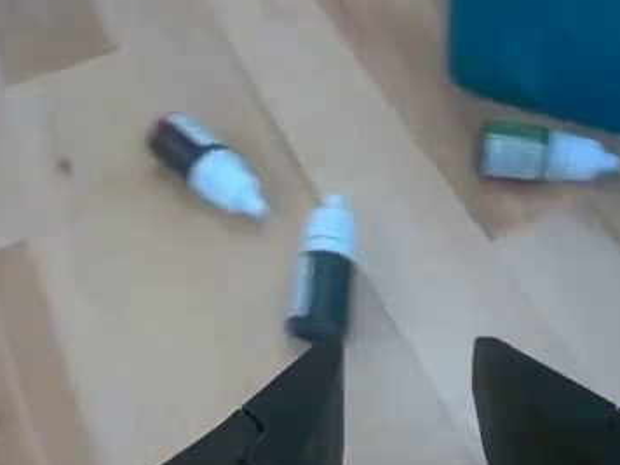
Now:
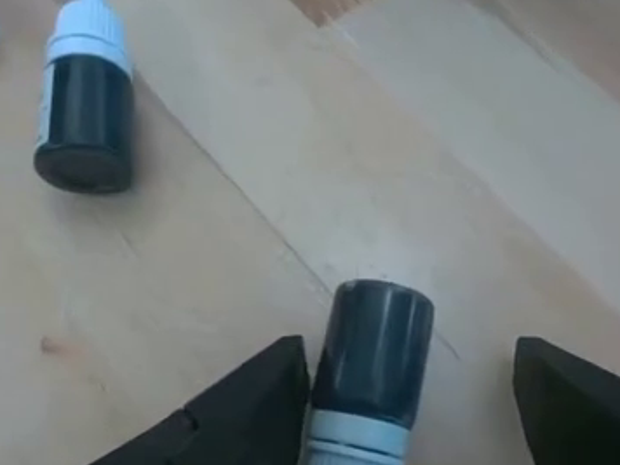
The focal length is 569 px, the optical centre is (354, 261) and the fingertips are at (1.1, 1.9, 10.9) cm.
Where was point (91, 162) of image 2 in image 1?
[321, 328]
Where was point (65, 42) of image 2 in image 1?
[319, 240]
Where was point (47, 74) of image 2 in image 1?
[302, 259]
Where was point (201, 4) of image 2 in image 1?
[406, 211]
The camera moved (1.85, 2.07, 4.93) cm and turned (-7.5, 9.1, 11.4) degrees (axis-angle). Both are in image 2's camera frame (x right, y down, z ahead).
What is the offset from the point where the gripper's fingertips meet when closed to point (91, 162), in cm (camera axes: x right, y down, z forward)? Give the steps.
In image 1: (321, 328)
Lens distortion: small
With the camera's turn undone = (321, 328) rotated by (7.5, -9.1, -11.4) degrees = (237, 268)
Shift in x = 237 - 91 = 146 px
Pixels from centre = 237 - 354 = -117 px
Depth = (focal length * move right - pixels from centre * move ahead) / shift = (569 * 1.85 - (-117) * 4.93) / 146 = (1052.65 - (-576.81)) / 146 = 1629.46 / 146 = 11.2 cm
Right of the camera = (x - centre x) * depth / focal length = (91 - 354) * 11.2 / 569 = -5.2 cm
Down from the camera = (y - centre y) * depth / focal length = (162 - 261) * 11.2 / 569 = -1.9 cm
Offset = (right, down, depth) - fingertips = (-5.2, -1.9, 11.2) - (1.1, 1.9, 10.9) = (-6.3, -3.8, 0.3) cm
Is that point where the fingertips would close? no
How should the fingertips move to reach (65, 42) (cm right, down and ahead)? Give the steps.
In image 1: (319, 240)
Lens distortion: small
With the camera's turn undone = (319, 240) rotated by (7.5, -9.1, -11.4) degrees = (215, 180)
Shift in x = 215 - 65 = 150 px
Pixels from centre = 215 - 354 = -139 px
Depth = (focal length * move right - pixels from centre * move ahead) / shift = (569 * 1.85 - (-139) * 4.93) / 150 = (1052.65 - (-685.27)) / 150 = 1737.92 / 150 = 11.6 cm
Right of the camera = (x - centre x) * depth / focal length = (65 - 354) * 11.6 / 569 = -5.9 cm
Down from the camera = (y - centre y) * depth / focal length = (42 - 261) * 11.6 / 569 = -4.5 cm
Offset = (right, down, depth) - fingertips = (-5.9, -4.5, 11.6) - (1.1, 1.9, 10.9) = (-7.0, -6.4, 0.7) cm
Is that point where the fingertips would close? no
